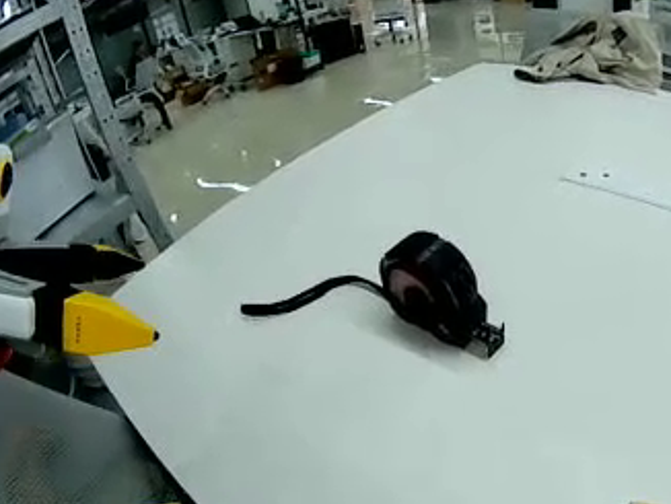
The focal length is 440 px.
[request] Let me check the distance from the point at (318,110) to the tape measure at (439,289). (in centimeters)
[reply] 333.8cm
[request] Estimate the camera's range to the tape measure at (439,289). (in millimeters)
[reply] The camera is 332mm from the tape measure at (439,289).
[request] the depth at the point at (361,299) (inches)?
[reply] Approximately 17.4in.
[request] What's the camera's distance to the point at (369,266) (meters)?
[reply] Around 0.480m.
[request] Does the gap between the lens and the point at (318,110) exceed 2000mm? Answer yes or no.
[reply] Yes
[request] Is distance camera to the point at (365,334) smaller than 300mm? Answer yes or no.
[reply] No
